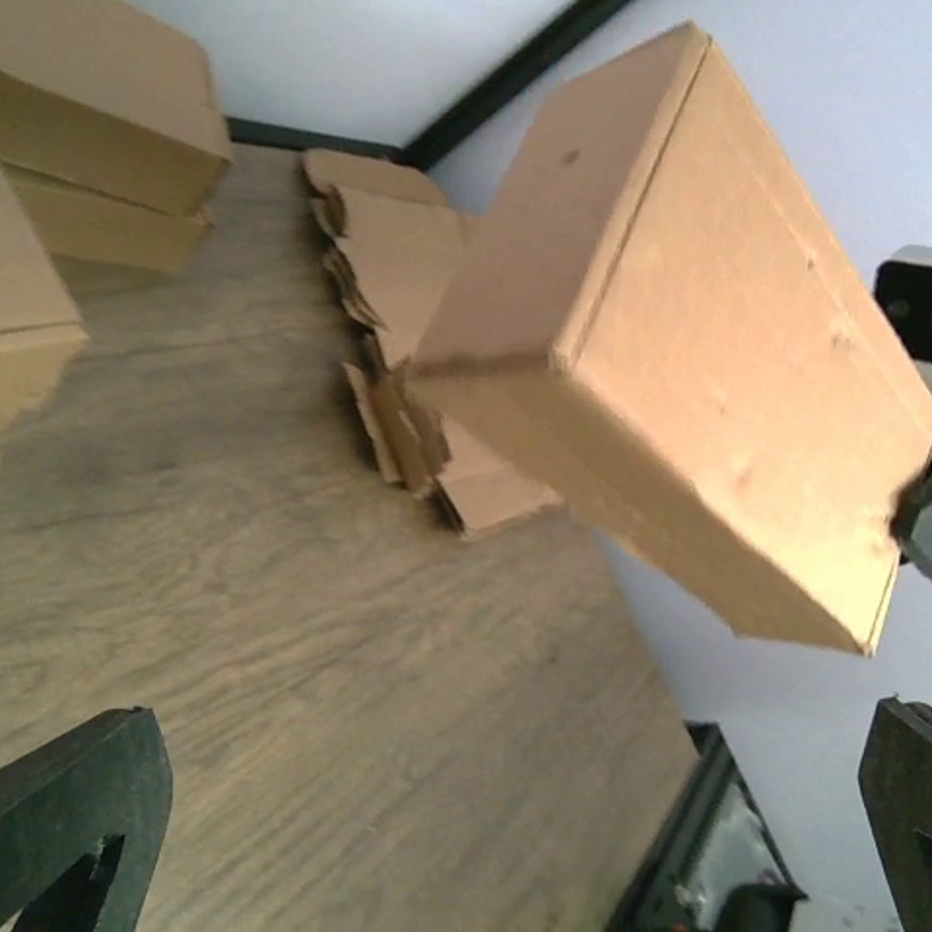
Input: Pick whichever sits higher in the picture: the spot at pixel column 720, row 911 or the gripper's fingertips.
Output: The gripper's fingertips are higher in the picture.
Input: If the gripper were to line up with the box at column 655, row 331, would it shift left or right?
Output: I'm going with right.
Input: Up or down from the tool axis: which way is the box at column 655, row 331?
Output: Go up.
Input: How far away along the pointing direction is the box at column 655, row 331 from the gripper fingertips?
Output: 9.0 cm or so.
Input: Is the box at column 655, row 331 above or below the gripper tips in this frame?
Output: The box at column 655, row 331 appears above the gripper tips in the frame.
